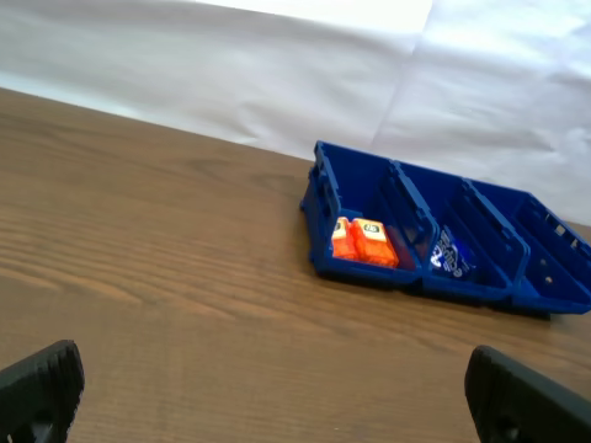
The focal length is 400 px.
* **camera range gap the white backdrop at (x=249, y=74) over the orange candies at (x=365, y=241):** 0.140 m
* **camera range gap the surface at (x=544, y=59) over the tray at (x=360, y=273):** 0.188 m
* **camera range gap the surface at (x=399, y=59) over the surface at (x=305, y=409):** 0.277 m
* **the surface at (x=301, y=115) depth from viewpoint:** 0.587 m
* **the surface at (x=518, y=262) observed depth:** 0.402 m
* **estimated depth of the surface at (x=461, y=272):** 0.432 m
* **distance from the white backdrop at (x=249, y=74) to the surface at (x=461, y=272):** 0.372 m
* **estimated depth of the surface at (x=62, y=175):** 0.411 m
